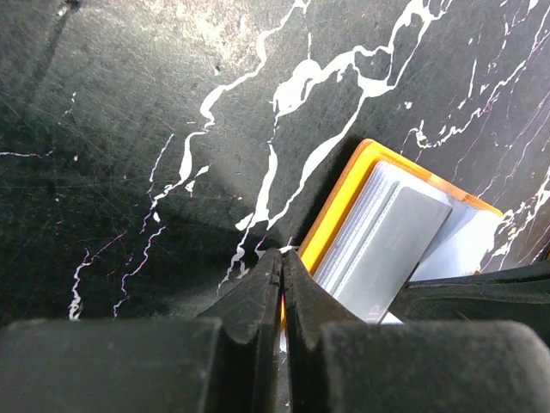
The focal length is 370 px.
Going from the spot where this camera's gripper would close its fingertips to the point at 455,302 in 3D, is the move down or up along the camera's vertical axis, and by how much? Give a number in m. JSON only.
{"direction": "down", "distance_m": 0.028}

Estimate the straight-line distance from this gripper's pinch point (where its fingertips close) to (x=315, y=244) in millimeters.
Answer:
15

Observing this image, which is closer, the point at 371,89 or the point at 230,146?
the point at 230,146

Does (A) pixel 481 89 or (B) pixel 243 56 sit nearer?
(B) pixel 243 56

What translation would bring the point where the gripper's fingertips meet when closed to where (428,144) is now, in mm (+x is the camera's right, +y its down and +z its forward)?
(70, -48, 22)

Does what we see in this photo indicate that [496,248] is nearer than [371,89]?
No

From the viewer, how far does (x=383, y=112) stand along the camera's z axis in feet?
0.48

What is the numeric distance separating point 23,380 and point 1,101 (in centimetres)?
7.5

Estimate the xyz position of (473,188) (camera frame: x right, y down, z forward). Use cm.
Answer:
(11.7, -1.0, 21.5)

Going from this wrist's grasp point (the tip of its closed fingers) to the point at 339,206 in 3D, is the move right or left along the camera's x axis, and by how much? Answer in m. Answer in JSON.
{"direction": "right", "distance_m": 0.024}

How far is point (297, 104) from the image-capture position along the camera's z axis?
12.3 centimetres

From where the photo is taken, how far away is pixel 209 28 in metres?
0.10

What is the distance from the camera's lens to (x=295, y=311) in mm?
83

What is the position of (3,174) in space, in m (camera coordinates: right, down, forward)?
(-0.064, -0.008, 0.089)

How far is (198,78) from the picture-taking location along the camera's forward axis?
102mm

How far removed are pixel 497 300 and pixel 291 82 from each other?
0.451ft

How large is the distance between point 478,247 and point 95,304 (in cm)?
21.4

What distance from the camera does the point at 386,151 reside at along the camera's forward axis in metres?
0.15

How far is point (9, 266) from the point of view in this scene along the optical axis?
99mm

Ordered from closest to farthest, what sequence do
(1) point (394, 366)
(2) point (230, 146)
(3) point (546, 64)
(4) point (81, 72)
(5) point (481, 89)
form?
(1) point (394, 366) < (4) point (81, 72) < (2) point (230, 146) < (5) point (481, 89) < (3) point (546, 64)

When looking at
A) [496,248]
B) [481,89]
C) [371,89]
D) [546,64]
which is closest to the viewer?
[371,89]

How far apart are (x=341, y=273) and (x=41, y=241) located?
10.8cm

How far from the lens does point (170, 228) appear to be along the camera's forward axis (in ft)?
0.39

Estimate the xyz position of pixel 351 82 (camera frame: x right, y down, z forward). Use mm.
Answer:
(27, -44, 131)

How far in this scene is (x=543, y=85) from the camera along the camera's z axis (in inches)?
8.03

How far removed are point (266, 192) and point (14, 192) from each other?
0.242ft

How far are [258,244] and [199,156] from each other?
45 millimetres
